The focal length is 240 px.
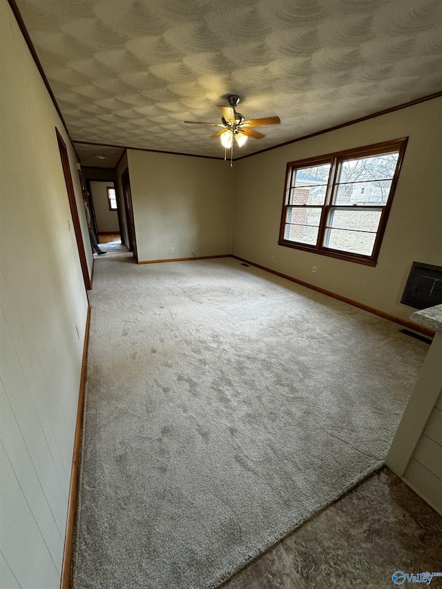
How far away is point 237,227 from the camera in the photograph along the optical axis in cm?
600

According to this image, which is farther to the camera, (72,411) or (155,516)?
(72,411)

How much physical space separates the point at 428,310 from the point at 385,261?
7.47 feet

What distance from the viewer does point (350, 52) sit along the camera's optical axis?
1785mm

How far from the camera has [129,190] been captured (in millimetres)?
5242

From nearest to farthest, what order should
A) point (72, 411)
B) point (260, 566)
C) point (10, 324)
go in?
point (10, 324) → point (260, 566) → point (72, 411)

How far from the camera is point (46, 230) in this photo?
1.49 m

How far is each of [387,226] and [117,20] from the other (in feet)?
10.5

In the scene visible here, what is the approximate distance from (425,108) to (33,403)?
3993mm

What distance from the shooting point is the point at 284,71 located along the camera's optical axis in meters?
2.04

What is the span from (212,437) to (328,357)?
1370mm

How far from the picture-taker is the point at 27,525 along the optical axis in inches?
26.3

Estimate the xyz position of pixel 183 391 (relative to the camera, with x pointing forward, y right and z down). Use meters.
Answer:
(1.81, -0.29, 0.74)

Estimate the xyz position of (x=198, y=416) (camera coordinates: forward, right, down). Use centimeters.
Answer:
(159, -15, 82)

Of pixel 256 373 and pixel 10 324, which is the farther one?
pixel 256 373

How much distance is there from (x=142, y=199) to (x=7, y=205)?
15.1ft

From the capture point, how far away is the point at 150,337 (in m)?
2.52

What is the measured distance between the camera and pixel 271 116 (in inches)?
121

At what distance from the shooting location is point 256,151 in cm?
489

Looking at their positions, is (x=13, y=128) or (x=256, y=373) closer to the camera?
(x=13, y=128)

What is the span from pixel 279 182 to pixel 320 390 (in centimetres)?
394

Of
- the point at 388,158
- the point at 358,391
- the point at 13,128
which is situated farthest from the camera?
the point at 388,158

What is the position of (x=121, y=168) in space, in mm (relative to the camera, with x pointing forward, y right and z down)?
(5938, -2485, -3168)
